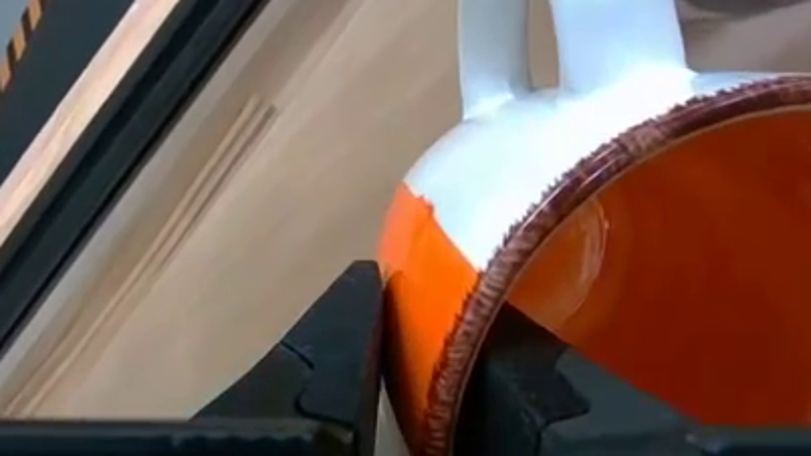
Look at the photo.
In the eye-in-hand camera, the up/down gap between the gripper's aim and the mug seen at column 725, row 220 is 0.5 in up.
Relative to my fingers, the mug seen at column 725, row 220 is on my right.
